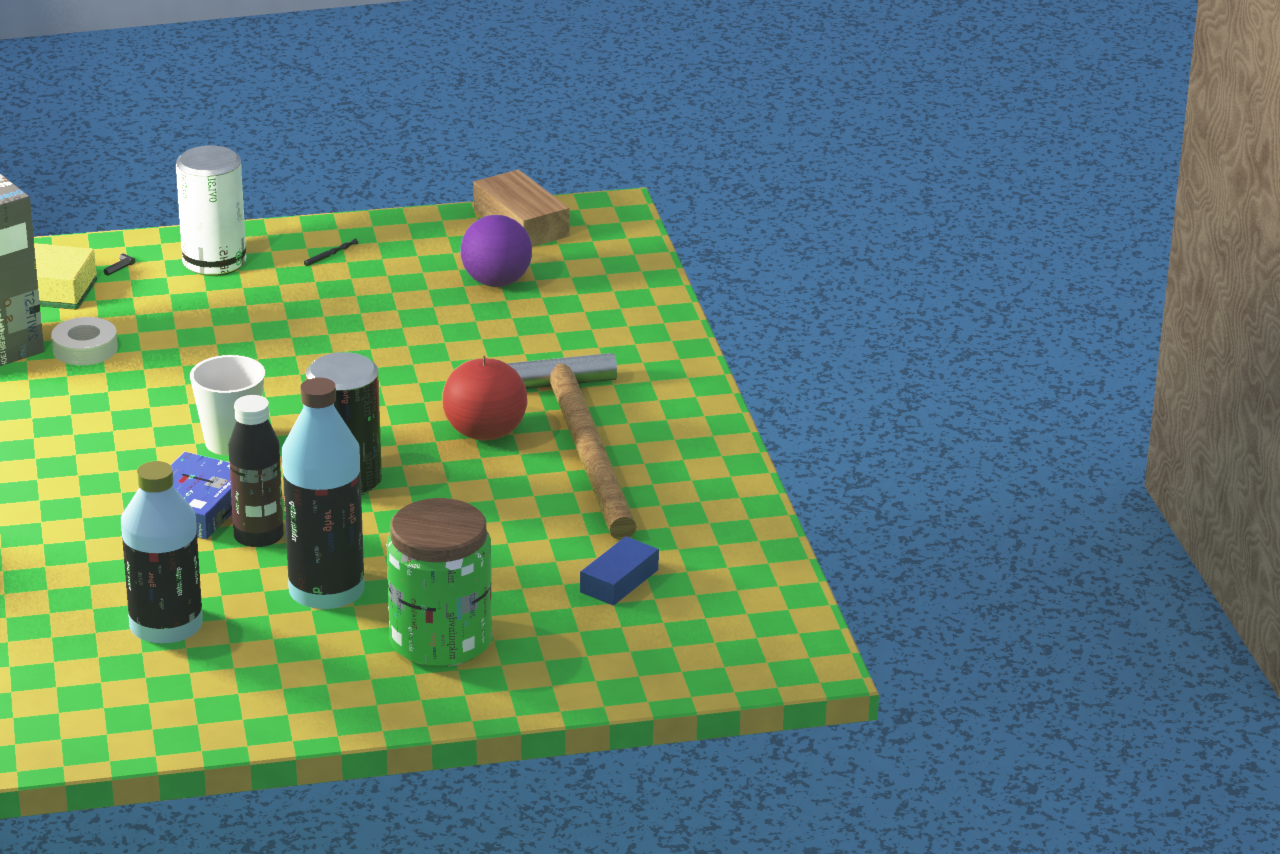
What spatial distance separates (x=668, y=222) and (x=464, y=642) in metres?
2.561

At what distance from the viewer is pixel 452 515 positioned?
275.8cm

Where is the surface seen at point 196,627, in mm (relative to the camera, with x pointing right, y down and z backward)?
(-384, 174, -2817)

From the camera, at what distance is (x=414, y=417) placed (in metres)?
3.134

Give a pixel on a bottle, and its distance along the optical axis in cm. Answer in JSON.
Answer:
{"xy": [161, 559], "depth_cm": 275.9}

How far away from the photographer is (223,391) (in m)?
3.023

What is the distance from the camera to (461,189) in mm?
5358

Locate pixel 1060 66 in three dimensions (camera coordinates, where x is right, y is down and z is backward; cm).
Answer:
(75.1, -64.4, -580.5)

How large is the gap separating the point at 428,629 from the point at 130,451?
1.526 ft

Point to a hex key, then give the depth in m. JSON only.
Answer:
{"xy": [120, 264], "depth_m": 3.378}

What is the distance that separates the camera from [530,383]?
3171 mm

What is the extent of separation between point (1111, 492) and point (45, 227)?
5.873 ft

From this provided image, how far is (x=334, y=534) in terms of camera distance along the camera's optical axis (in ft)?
9.234

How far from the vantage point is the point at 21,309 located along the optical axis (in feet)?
10.476

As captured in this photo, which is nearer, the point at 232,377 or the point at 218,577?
the point at 218,577

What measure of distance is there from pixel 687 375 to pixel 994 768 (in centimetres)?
102.1

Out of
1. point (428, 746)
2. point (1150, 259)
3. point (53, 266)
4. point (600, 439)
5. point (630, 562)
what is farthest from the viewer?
point (1150, 259)

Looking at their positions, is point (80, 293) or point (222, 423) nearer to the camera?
point (222, 423)

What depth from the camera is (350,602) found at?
285.9cm
